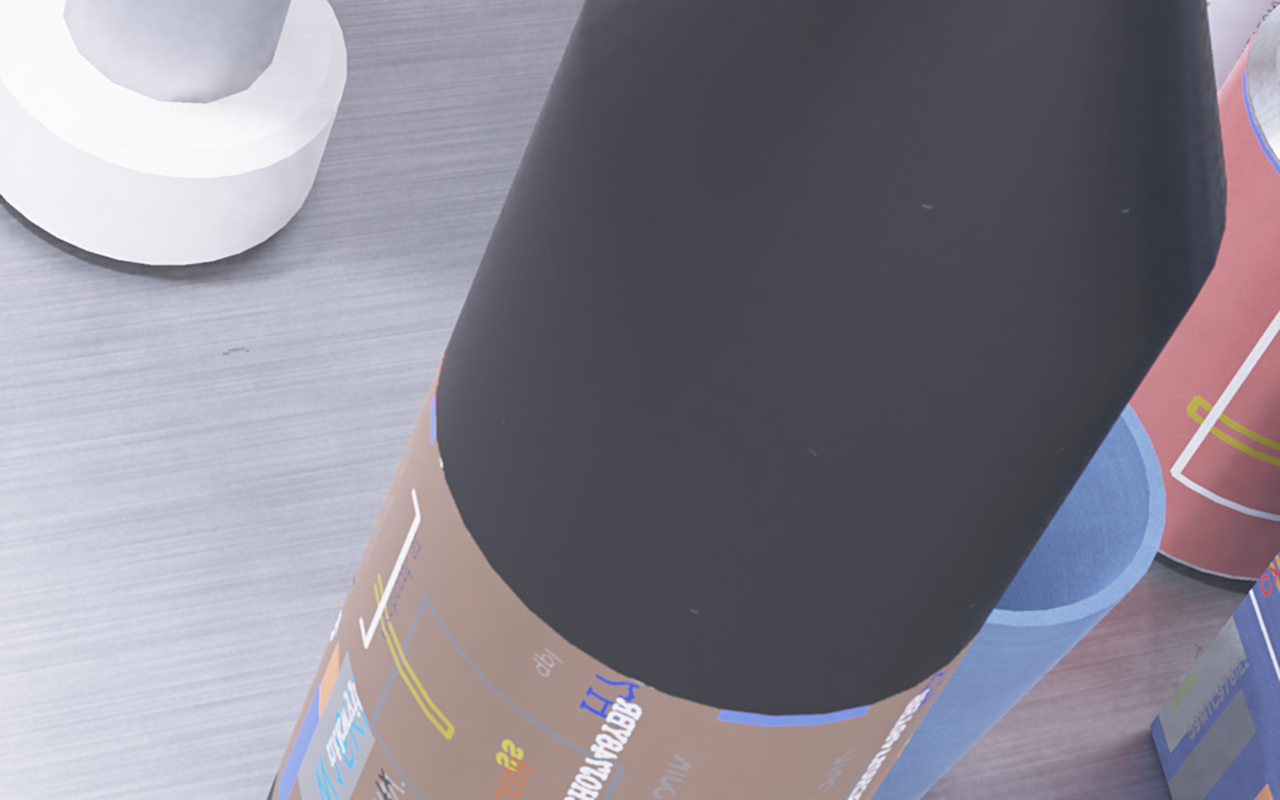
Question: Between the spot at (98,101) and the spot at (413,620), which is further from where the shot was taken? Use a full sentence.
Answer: Checking the spot at (413,620) against the spot at (98,101), the farther from the camera turns out to be the spot at (98,101).

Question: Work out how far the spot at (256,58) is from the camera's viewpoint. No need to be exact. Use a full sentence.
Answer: From where the picture was taken, the spot at (256,58) is about 27 inches away.

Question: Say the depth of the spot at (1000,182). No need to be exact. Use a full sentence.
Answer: The spot at (1000,182) sits 17 inches from the camera.

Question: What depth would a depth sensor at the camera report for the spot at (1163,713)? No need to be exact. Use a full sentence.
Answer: From where the picture was taken, the spot at (1163,713) is about 28 inches away.

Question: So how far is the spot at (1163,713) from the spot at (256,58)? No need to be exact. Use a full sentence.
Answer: In the real scene, the spot at (1163,713) and the spot at (256,58) are separated by 9 inches, point to point.

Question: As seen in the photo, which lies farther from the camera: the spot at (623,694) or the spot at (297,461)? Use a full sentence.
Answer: Of the spot at (623,694) and the spot at (297,461), the camera is farther from the spot at (297,461).

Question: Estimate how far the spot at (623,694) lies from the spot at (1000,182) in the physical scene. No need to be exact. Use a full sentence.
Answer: The 3D distance between the spot at (1000,182) and the spot at (623,694) comes to 4 inches.

